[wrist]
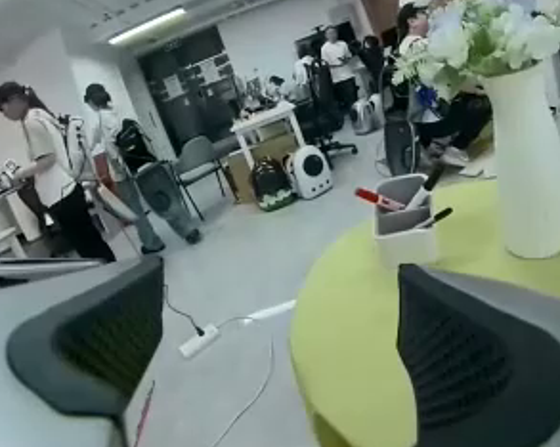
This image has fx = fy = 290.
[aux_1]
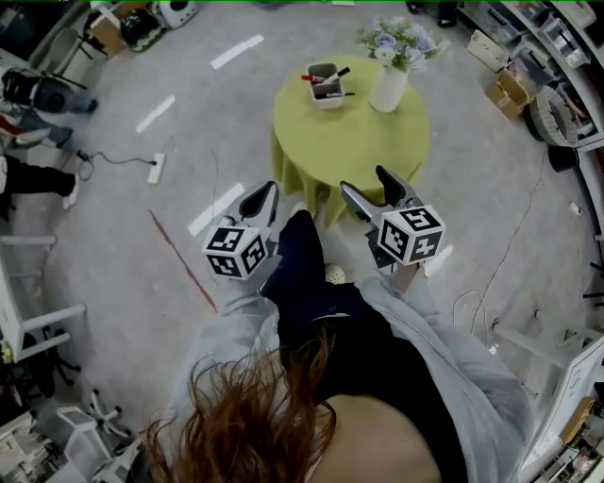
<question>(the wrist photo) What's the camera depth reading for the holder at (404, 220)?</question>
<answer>1.4 feet</answer>
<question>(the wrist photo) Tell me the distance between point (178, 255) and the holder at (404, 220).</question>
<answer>7.1 feet</answer>
